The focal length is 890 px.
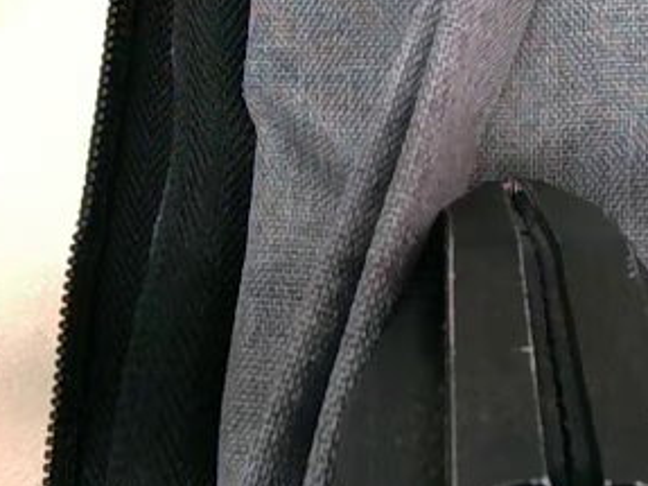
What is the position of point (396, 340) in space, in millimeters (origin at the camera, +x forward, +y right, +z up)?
(73, 6, -8)

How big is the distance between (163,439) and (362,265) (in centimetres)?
3.1

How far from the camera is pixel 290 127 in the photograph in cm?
10.3

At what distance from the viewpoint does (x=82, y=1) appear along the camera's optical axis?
131 millimetres

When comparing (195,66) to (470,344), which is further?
(195,66)

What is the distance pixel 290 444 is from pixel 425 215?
0.025 meters

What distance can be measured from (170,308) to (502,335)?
4.6 cm

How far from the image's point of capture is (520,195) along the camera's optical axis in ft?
0.276

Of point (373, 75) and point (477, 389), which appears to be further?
point (373, 75)

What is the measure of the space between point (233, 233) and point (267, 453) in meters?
0.026

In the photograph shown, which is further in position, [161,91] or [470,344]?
[161,91]

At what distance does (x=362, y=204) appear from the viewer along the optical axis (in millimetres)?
87

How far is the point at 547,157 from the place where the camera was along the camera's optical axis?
0.095m

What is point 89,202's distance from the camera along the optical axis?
4.24 inches

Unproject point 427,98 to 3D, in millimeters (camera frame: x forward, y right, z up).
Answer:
(85, 10, 14)

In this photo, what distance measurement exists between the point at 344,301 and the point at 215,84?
3.5 cm

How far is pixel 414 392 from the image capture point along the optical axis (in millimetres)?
68

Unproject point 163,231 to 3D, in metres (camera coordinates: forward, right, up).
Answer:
(0.105, -0.018, 0.001)

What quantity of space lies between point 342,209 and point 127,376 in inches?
1.26

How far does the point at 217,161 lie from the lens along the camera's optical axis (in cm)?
10.5

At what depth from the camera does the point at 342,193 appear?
98 mm
